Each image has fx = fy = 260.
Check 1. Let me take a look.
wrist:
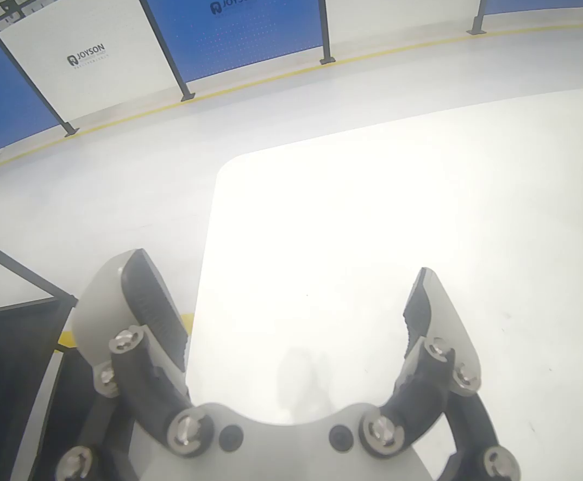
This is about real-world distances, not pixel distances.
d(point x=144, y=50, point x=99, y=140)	0.95 meters
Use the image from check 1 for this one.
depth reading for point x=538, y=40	2.15 meters
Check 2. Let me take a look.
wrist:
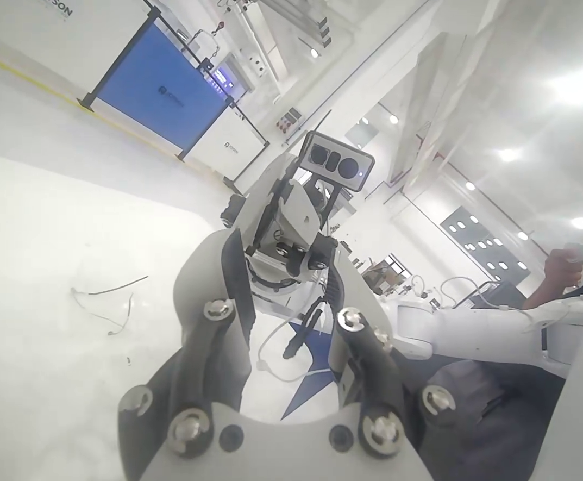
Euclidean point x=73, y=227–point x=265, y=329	0.45 meters
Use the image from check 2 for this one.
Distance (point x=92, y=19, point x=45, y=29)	0.38 meters
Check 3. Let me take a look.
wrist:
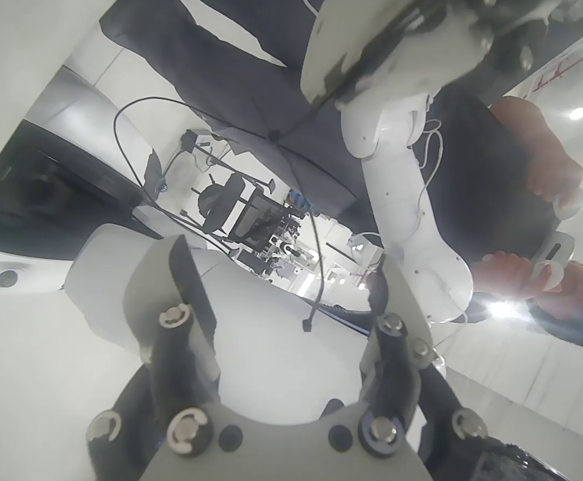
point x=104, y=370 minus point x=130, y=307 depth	2.00 meters
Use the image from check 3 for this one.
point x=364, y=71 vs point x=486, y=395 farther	Point x=486, y=395
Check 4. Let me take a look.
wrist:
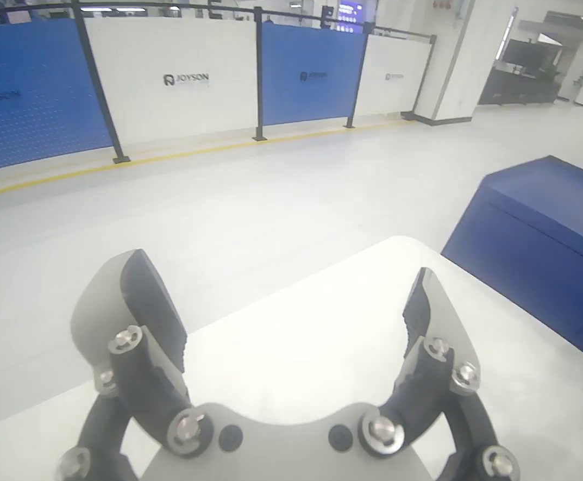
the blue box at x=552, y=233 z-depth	0.45 meters
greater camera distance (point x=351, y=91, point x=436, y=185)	Point x=351, y=91
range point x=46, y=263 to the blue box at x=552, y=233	2.08 meters
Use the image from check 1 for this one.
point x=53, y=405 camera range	0.98 meters
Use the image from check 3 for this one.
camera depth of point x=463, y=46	0.08 meters
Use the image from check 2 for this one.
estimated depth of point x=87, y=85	2.55 meters
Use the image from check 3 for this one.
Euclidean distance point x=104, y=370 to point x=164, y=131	2.04 meters
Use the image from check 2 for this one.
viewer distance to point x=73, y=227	0.41 meters
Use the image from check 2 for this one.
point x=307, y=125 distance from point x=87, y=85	3.38 meters
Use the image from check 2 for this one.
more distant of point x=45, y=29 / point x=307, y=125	Point x=307, y=125
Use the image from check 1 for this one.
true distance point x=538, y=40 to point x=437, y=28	0.89 meters
